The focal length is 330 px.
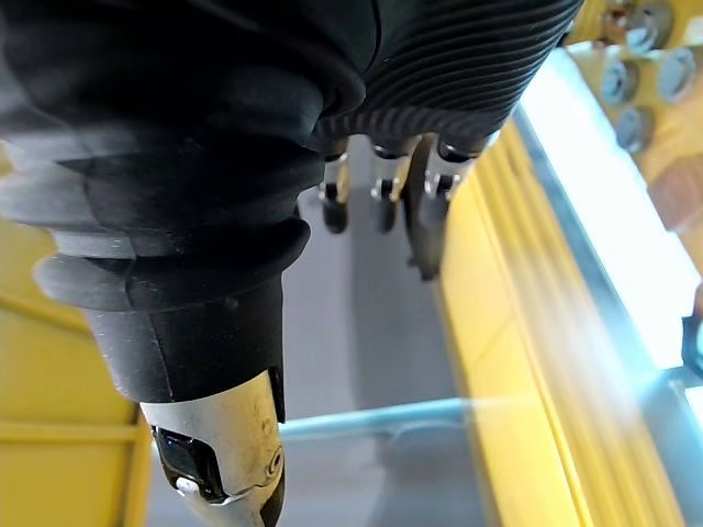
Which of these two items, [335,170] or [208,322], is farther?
[335,170]

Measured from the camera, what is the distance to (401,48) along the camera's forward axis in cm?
6.9

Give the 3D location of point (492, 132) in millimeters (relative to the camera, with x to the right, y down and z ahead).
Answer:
(50, -48, 109)

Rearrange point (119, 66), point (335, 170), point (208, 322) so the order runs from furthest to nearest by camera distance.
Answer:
point (335, 170)
point (208, 322)
point (119, 66)

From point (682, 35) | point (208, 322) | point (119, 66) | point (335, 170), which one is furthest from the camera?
point (682, 35)

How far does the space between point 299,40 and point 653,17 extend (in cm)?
80.8

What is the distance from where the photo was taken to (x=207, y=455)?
0.296 feet

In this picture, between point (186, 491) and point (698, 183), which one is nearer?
point (186, 491)

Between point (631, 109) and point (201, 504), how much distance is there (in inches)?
34.20

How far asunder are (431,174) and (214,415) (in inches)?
5.07

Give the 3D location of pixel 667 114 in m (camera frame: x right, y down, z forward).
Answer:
(0.546, -0.274, 0.545)

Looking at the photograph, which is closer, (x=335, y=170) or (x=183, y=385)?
(x=183, y=385)

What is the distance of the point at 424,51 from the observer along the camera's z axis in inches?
2.81

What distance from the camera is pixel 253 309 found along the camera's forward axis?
2.96 inches

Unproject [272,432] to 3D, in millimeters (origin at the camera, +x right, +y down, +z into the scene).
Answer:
(-21, 47, 100)

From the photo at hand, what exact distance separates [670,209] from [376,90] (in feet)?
2.518

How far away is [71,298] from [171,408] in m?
0.038

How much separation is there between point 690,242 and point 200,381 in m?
0.796

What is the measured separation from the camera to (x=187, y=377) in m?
0.077

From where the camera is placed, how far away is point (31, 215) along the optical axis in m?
0.049

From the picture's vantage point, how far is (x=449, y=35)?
0.069m

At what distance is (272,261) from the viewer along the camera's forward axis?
6.6cm

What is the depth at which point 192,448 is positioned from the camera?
0.088 m
